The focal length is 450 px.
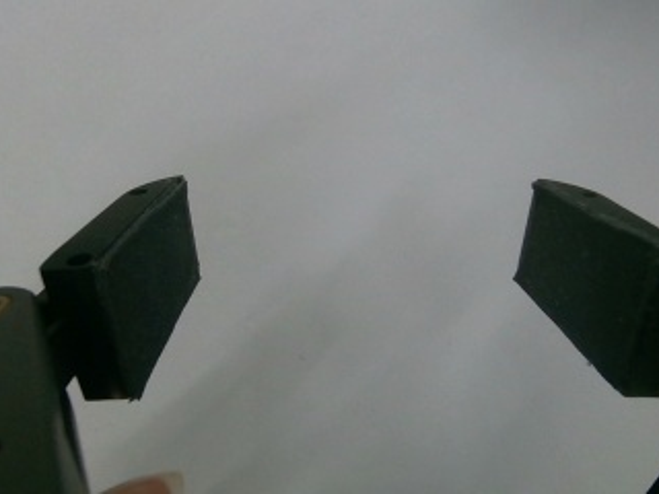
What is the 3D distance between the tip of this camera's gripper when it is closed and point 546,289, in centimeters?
4.5

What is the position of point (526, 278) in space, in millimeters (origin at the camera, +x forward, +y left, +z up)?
(106, -47, -8)

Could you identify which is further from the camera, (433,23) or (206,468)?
(433,23)

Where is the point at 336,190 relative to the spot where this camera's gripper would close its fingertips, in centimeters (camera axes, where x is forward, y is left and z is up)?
(6.5, 0.3, 1.7)

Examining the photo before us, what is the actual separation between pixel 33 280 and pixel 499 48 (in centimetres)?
21.8

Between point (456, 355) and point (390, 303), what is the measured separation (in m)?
0.028

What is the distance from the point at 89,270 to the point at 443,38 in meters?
0.199

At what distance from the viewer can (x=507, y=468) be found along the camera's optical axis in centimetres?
13.6

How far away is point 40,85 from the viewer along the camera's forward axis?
0.183 meters

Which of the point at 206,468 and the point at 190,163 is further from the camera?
the point at 190,163

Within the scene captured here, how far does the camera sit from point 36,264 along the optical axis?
15.1 cm

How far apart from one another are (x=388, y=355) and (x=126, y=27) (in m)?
0.181

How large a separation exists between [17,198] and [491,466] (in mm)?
185

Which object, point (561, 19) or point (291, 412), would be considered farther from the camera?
point (561, 19)

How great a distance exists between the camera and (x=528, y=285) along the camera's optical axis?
4.11 inches

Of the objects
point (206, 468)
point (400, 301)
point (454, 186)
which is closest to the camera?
point (206, 468)

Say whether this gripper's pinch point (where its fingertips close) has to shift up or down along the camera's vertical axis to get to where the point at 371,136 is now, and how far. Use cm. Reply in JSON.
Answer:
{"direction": "up", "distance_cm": 4.1}

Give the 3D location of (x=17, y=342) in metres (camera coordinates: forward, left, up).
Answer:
(0.063, 0.044, -0.013)

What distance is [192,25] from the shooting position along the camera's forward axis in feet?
0.666

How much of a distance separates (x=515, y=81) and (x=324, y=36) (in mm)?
91

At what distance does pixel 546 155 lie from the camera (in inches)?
7.43

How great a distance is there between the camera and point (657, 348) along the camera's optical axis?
74mm

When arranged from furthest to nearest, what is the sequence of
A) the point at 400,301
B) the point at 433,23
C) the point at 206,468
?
1. the point at 433,23
2. the point at 400,301
3. the point at 206,468

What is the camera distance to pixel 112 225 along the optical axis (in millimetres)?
81

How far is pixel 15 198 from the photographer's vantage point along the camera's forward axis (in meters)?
0.161

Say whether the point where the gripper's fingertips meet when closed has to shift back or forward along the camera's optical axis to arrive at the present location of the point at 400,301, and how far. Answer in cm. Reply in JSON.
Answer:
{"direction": "forward", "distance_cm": 4.9}

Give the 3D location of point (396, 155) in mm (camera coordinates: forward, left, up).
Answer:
(182, -27, 37)
